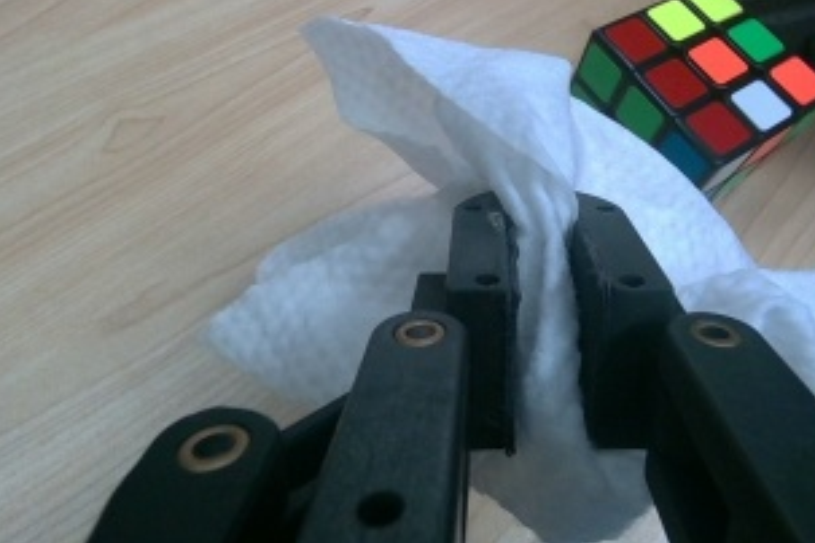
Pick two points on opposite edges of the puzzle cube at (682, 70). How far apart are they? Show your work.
True size: about 5.7 cm
Edge pixels: (623, 19), (771, 148)
Size in pixels = sqrt((771 - 623)^2 + (148 - 19)^2) = 196 px
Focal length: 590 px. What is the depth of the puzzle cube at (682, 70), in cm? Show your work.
Depth = focal length * true size / size in pixels = 590 * 5.7 / 196 = 17.2 cm
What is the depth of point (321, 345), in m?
0.126
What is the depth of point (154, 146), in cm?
19.6
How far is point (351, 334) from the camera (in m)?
0.124
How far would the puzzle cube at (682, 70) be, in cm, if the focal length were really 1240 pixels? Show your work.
Depth = focal length * true size / size in pixels = 1240 * 5.7 / 196 = 36.1 cm
